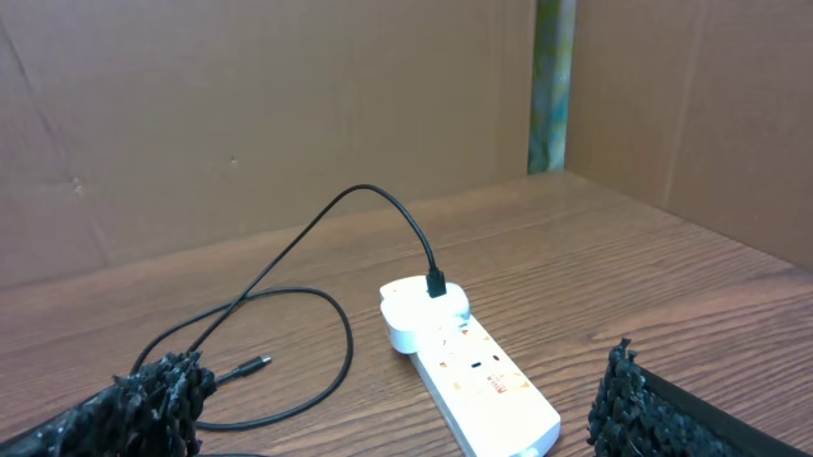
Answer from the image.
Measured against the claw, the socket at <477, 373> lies right.
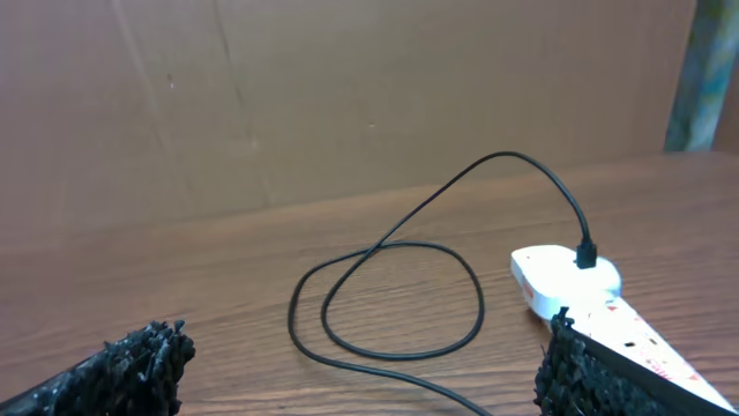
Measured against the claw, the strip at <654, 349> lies right.
